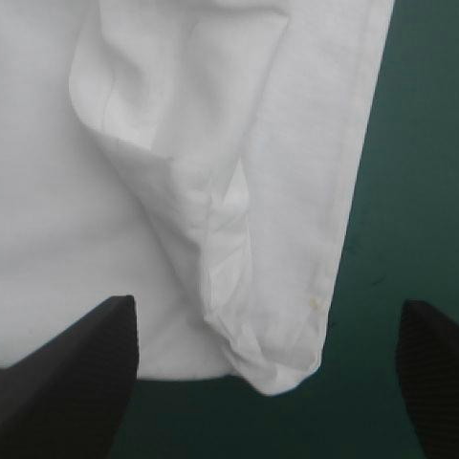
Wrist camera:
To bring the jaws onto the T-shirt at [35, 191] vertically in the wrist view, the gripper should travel 0.8 cm up.
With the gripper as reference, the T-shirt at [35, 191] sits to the left.
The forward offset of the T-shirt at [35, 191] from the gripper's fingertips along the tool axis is 8.7 cm.
